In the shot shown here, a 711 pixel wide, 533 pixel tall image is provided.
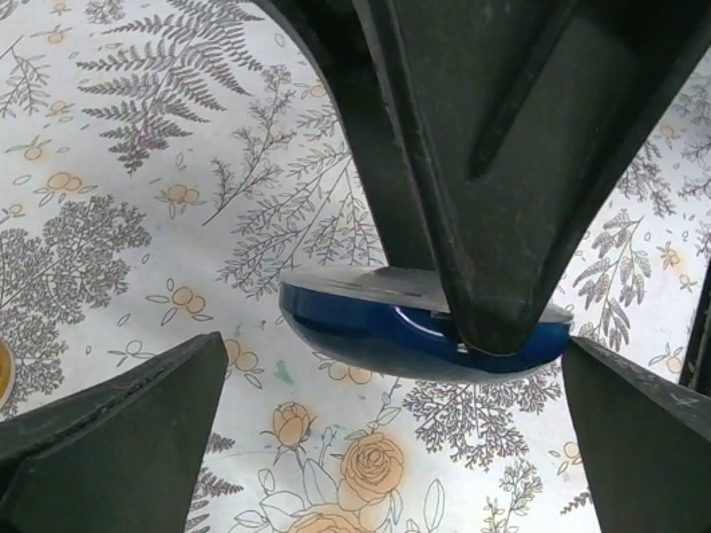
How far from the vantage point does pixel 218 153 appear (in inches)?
12.70

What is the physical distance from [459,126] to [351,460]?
182 mm

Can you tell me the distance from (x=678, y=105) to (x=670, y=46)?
32.0 cm

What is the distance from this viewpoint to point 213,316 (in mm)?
275

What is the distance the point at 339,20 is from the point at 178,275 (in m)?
0.157

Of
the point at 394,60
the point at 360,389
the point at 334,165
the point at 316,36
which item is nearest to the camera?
the point at 394,60

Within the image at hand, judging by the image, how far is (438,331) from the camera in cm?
11.1

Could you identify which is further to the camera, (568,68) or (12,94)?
(12,94)

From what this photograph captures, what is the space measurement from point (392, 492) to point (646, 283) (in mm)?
173

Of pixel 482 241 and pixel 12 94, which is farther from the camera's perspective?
pixel 12 94

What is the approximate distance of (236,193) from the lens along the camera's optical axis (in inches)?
12.23

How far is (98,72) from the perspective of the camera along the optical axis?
347 mm

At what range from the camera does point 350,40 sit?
0.176 meters

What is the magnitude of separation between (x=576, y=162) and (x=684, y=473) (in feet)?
0.182

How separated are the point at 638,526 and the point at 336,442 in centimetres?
16.3

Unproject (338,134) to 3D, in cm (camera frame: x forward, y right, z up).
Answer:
(33.4, -0.9, 7.5)

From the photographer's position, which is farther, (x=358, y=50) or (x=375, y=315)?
(x=358, y=50)

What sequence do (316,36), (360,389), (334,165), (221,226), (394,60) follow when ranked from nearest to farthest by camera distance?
1. (394,60)
2. (316,36)
3. (360,389)
4. (221,226)
5. (334,165)

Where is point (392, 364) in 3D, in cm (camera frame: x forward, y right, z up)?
(11.7, 0.8, -2.0)

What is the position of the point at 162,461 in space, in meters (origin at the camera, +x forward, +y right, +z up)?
(0.116, -0.038, -0.039)

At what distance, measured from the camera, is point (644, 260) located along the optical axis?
30.3cm

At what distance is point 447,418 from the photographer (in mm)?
256

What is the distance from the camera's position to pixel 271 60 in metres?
0.360
